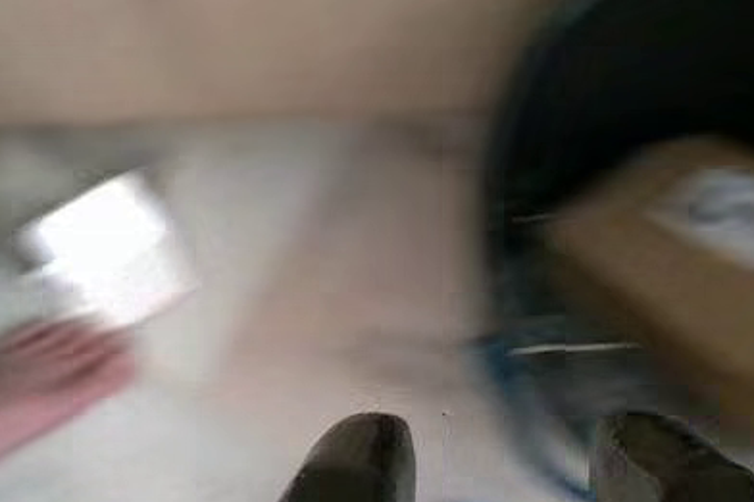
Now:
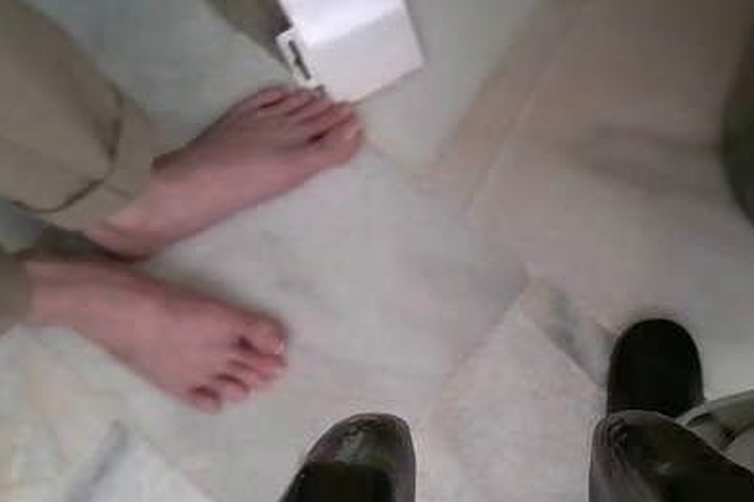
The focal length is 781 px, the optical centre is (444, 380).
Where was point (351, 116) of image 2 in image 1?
[122, 344]
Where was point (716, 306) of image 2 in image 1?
[503, 492]
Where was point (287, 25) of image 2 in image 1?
[49, 257]
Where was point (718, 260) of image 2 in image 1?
[499, 448]
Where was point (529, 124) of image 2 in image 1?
[304, 335]
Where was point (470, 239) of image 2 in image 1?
[257, 454]
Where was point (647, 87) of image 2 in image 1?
[412, 292]
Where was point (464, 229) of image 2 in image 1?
[250, 445]
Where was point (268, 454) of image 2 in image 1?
out of view
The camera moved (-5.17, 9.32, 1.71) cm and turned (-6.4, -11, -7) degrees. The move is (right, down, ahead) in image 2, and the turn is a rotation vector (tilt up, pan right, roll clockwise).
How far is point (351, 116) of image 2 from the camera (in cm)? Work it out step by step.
Match in image 1: (122, 344)
Lens distortion: small
Corrected for the turn = (122, 344) rotated by (6.4, 11, 7) degrees = (295, 232)
Disparity in y = 232 - 116 = 116 px
Pixels from centre = 232 - 380 = -148 px
Depth = (focal length * move down - pixels from centre * move ahead) / disparity = (781 * 9.32 - (-148) * 1.71) / 116 = (7278.92 - (-253.08)) / 116 = 7532 / 116 = 64.9 cm
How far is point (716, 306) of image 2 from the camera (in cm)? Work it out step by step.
Match in image 1: (503, 492)
Lens distortion: small
Corrected for the turn = (503, 492) rotated by (6.4, 11, 7) degrees = (647, 422)
Disparity in y = 422 - 306 = 116 px
Pixels from centre = 422 - 380 = 42 px
Depth = (focal length * move down - pixels from centre * move ahead) / disparity = (781 * 9.32 - 42 * 1.71) / 116 = (7278.92 - 71.82) / 116 = 7207.1 / 116 = 62.1 cm
